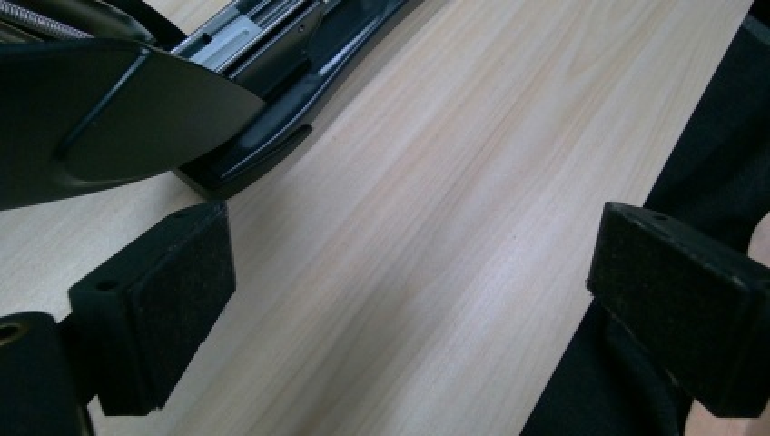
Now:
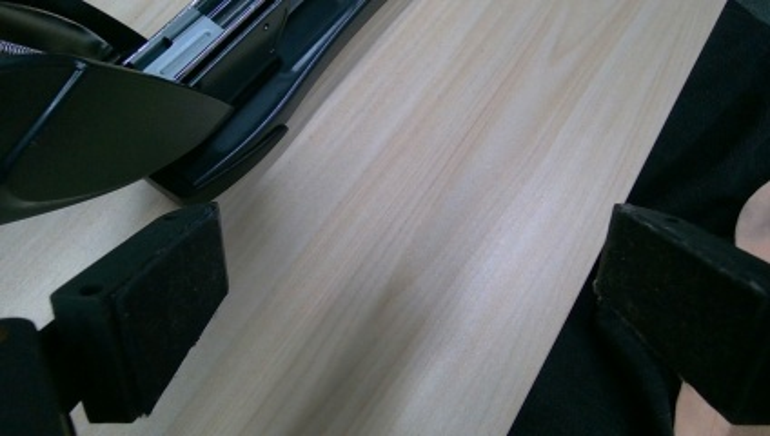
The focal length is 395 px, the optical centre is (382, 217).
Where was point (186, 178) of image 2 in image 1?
[213, 171]
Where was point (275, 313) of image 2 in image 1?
[292, 308]
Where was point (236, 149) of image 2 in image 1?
[264, 146]
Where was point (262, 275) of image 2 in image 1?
[281, 270]
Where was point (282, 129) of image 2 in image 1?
[307, 129]
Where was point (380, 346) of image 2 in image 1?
[394, 345]
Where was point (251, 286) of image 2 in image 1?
[270, 280]
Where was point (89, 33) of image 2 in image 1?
[136, 25]
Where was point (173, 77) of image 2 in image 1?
[214, 70]
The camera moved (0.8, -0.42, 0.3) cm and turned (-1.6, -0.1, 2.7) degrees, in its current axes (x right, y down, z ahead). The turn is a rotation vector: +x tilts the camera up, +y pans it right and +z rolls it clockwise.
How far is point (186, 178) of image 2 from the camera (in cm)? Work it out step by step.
Same point in image 1: (213, 171)
Lens distortion: small
With the camera's turn undone = (213, 171) rotated by (1.6, 0.1, -2.7) degrees = (211, 168)
Shift in x = 211 - 186 = 25 px
Pixels from centre = 211 - 382 = -171 px
Depth = (focal length · move right - pixels from centre · move ahead) / shift = (395 · 0.8 - (-171) · 0.3) / 25 = (316 - (-51.3)) / 25 = 367.3 / 25 = 14.7 cm
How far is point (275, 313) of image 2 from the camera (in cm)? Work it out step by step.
Same point in image 1: (292, 308)
Lens distortion: small
With the camera's turn undone = (292, 308) rotated by (1.6, 0.1, -2.7) degrees = (297, 301)
Shift in x = 297 - 275 = 22 px
Pixels from centre = 297 - 382 = -85 px
Depth = (focal length · move right - pixels from centre · move ahead) / shift = (395 · 0.8 - (-85) · 0.3) / 22 = (316 - (-25.5)) / 22 = 341.5 / 22 = 15.5 cm
